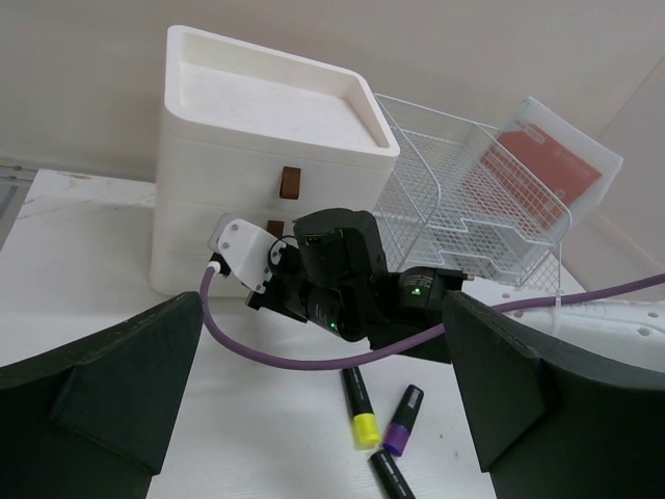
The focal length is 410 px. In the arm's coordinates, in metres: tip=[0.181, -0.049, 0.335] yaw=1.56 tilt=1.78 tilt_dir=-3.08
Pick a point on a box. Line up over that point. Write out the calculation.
Box: pixel (270, 156)
Spot straight below the gripper: below the image
Offset right in the image ≈ -0.034 m
Offset up in the image ≈ 0.297 m
Image right, in the arm's axes = (cos(yaw), sin(yaw)) = (cos(1.56), sin(1.56)) = (0.011, 1.000)
Image up, in the arm's axes = (-sin(yaw), cos(yaw)) = (-1.000, 0.011)
Move = offset right * image right + offset up * image up = -0.034 * (0.011, 1.000) + 0.297 * (-1.000, 0.011) = (-0.297, -0.031) m
New position = tip + move = (0.181, -0.049) + (-0.297, -0.031) = (-0.116, -0.080) m
Length of the move = sqrt((-0.297)^2 + (-0.031)^2) = 0.299 m
Lined up already (within 0.02 m)? 0.299 >= 0.02, so no
